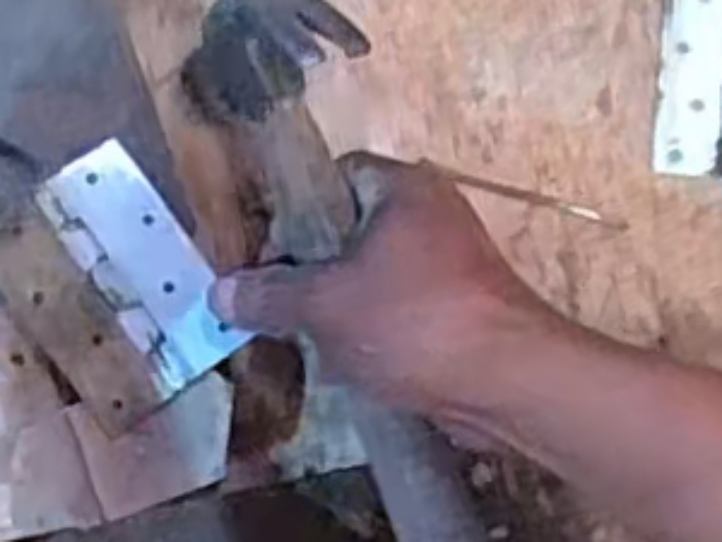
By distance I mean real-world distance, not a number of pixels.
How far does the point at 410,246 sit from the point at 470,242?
2.1 centimetres

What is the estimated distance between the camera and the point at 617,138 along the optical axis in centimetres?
62.8

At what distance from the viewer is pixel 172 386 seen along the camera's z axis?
1.756ft

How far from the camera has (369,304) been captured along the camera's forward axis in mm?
476

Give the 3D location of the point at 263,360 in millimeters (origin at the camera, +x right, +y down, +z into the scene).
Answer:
(-43, 39, 597)

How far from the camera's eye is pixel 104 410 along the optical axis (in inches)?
21.36

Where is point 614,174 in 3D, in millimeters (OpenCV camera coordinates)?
(115, -44, 624)

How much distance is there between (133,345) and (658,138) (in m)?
0.260

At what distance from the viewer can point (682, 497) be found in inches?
16.10

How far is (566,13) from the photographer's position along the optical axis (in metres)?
0.636

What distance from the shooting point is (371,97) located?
62.3 cm

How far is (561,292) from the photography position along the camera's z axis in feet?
2.016

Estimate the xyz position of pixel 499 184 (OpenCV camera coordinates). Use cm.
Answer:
(6.3, -3.9, 62.2)

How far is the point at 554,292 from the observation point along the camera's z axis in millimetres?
616

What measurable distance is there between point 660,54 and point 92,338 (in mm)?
293

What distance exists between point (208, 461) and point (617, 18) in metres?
0.281
